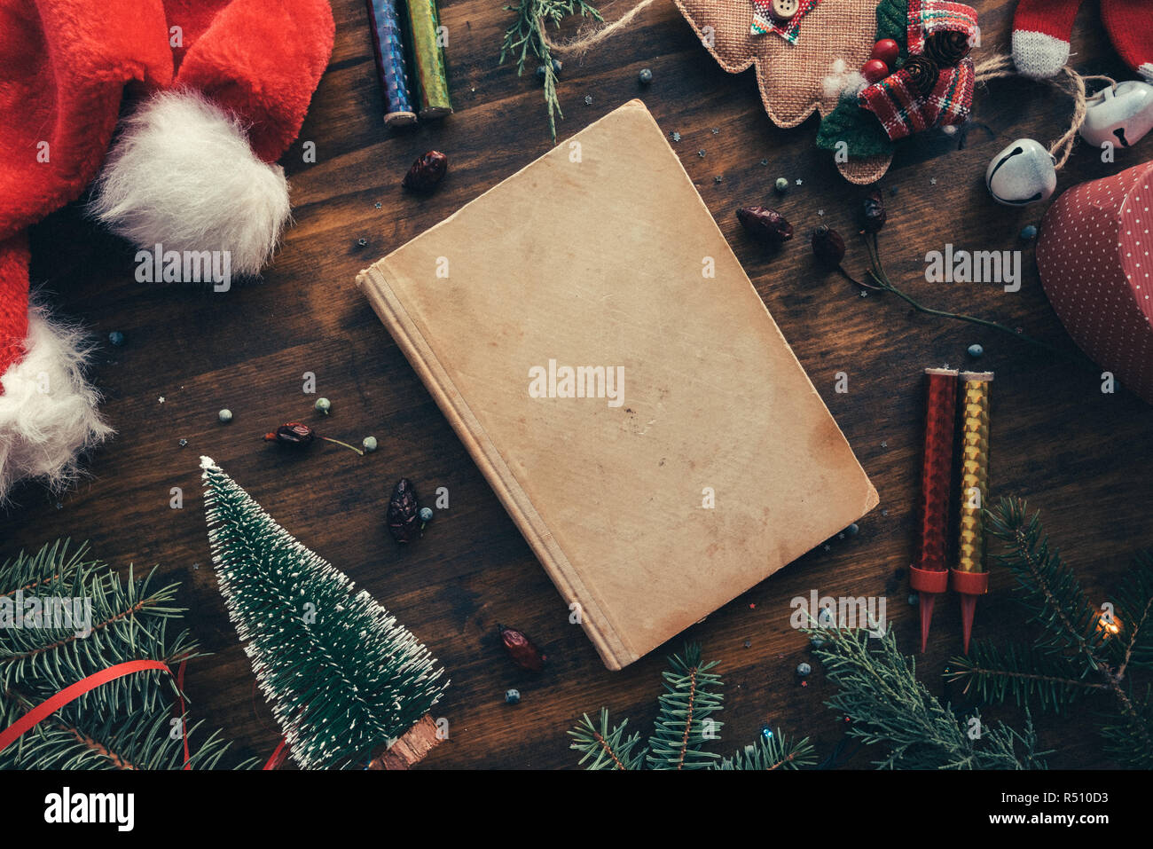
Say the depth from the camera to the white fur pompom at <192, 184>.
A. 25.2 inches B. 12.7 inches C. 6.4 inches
B. 12.7 inches
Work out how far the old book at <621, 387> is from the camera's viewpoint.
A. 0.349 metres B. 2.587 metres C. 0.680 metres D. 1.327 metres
A. 0.349 metres
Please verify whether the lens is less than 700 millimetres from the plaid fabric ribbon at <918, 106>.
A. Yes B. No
A. Yes
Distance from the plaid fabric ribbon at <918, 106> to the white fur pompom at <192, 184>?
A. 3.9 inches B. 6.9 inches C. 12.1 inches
C. 12.1 inches
